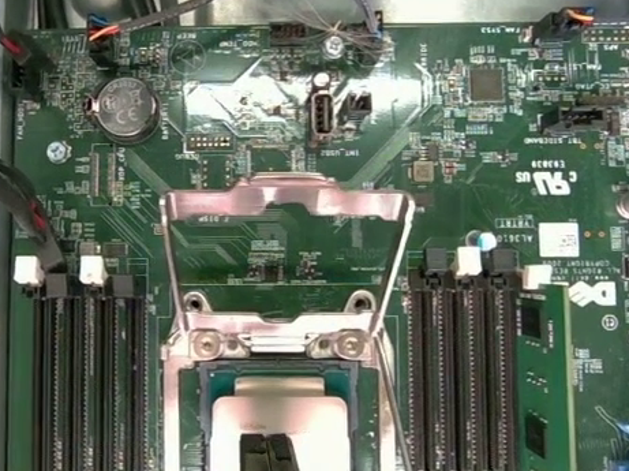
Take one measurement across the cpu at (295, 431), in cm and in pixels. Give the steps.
True span ≈ 4.3 cm
Endpoints: (212, 428), (348, 434)
Span in the image = √((348 - 212)² + (434 - 428)²) = 136 px
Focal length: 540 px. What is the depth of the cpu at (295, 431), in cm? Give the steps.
Distance = focal length · true span / span in the image = 540 · 4.3 / 136 = 17.1 cm
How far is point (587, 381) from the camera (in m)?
0.18
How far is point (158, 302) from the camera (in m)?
0.18
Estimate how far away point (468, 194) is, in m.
0.18
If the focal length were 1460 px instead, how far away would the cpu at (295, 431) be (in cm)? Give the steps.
Distance = focal length · true span / span in the image = 1460 · 4.3 / 136 = 46.2 cm
